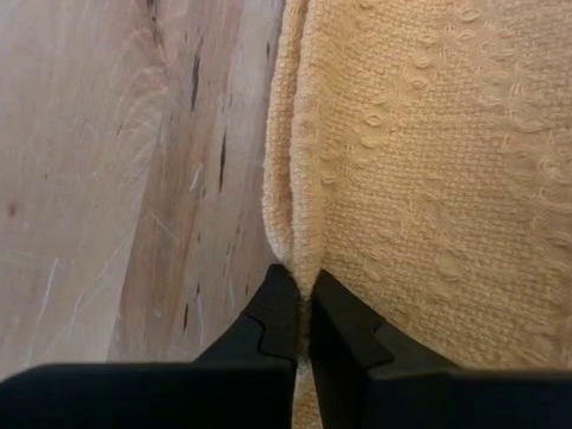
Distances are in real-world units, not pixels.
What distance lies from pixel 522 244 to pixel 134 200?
0.327 ft

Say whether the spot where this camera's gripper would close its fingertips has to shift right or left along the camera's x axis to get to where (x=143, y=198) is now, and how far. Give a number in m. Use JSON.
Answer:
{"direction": "left", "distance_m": 0.042}

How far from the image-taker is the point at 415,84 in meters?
0.11

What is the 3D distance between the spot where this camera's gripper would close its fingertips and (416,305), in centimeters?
3.1

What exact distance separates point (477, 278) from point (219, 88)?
0.08 meters

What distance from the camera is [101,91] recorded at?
0.09 m

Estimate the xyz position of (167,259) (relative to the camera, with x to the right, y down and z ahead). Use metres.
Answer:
(-0.031, 0.012, 0.099)

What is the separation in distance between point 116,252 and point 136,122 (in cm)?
3.4

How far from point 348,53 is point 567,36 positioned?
54mm

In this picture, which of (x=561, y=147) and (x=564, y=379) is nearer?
(x=564, y=379)

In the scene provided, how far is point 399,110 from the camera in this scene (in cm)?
10.6

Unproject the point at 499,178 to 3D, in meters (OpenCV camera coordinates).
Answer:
(0.055, -0.009, 0.102)

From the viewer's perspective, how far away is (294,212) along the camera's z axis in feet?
0.33

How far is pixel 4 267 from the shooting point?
0.09 m

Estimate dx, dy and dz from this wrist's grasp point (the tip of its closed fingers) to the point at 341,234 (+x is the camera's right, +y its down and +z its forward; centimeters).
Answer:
(1.0, -1.3, -0.3)

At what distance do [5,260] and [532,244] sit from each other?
13.2 centimetres

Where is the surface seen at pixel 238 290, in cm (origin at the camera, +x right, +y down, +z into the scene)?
(-1.3, 2.1, 10.5)

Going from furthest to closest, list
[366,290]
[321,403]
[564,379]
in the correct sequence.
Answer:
[366,290] > [321,403] > [564,379]

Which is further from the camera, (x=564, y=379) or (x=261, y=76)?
(x=261, y=76)

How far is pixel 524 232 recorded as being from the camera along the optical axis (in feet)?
0.33

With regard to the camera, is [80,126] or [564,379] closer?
[564,379]

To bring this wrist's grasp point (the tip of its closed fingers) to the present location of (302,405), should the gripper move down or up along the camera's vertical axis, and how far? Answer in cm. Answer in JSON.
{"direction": "down", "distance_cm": 3.1}

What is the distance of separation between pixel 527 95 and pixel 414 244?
1.86 inches

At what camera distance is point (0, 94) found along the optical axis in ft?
0.29

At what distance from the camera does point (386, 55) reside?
0.350ft

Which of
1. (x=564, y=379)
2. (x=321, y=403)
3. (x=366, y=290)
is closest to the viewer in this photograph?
(x=564, y=379)

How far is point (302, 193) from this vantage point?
0.333 ft
